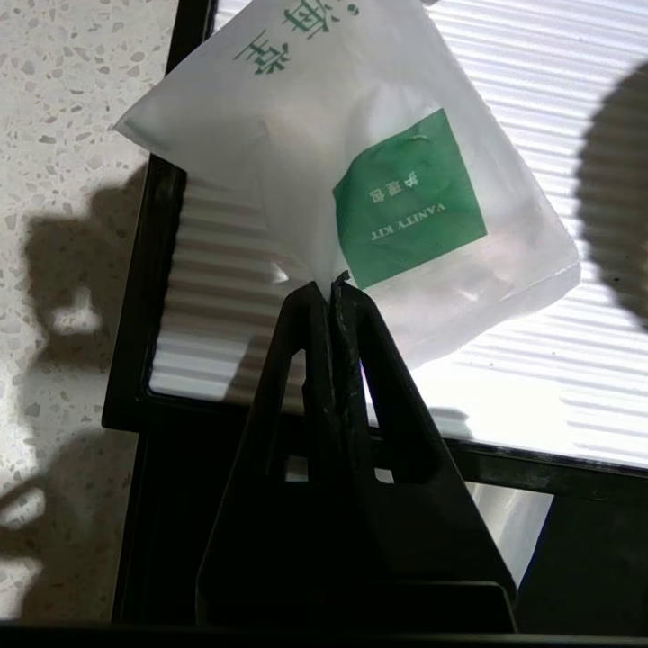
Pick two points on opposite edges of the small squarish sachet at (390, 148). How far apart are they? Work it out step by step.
Physical size ≈ 5.6 cm
Edges: (301, 259), (458, 65)
Size in the image = sqrt((458 - 301)^2 + (259 - 65)^2) = 250 px
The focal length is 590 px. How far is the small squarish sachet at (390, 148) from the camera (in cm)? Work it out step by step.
Distance = focal length * physical size / size in the image = 590 * 5.6 / 250 = 13.2 cm
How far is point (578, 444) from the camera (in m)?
0.148
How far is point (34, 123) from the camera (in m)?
0.203
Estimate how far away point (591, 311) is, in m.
0.158
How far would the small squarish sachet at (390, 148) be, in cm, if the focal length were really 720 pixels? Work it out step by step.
Distance = focal length * physical size / size in the image = 720 * 5.6 / 250 = 16.1 cm
